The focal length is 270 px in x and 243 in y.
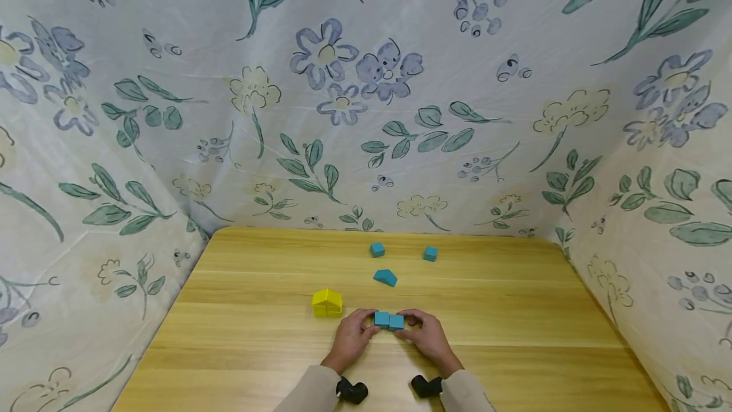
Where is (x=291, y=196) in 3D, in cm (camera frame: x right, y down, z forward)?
(-17.7, -2.5, 68.2)

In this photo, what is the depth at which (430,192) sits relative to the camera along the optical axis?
0.676 m

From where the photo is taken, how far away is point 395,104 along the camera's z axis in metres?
0.511

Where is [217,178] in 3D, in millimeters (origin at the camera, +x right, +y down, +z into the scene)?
(-356, -75, 666)

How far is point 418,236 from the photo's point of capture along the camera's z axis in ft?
2.563

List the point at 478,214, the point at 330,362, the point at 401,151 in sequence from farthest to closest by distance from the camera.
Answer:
the point at 478,214
the point at 401,151
the point at 330,362

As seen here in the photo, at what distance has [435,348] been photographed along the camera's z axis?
486mm

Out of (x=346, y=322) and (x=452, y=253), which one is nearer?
(x=346, y=322)

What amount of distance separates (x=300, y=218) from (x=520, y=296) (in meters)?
0.590

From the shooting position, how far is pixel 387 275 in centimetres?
66.8

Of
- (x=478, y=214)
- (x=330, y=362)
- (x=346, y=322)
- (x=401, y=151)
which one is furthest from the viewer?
(x=478, y=214)

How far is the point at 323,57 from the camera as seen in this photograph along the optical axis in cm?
44.9

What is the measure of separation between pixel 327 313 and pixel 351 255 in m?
0.181

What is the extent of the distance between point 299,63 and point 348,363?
0.589 meters

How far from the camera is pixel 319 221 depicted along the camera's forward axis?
0.758 metres

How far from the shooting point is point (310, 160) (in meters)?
0.598

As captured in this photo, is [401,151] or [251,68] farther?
[401,151]

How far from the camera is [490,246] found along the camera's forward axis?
0.764 m

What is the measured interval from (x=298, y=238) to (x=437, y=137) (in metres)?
0.461

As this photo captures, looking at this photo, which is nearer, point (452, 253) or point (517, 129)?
point (517, 129)

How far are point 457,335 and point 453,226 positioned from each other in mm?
325

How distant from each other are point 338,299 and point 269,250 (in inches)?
10.20

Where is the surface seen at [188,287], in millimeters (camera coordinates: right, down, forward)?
(-397, 210, 619)
